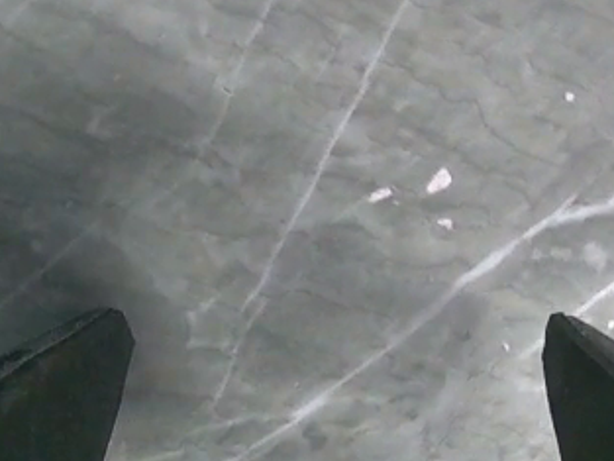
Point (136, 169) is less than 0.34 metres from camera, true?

yes

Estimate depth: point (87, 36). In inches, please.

5.2 inches

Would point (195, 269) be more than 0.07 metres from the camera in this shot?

yes

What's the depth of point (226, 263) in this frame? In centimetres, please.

15.7 centimetres

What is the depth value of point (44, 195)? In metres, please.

0.142 metres

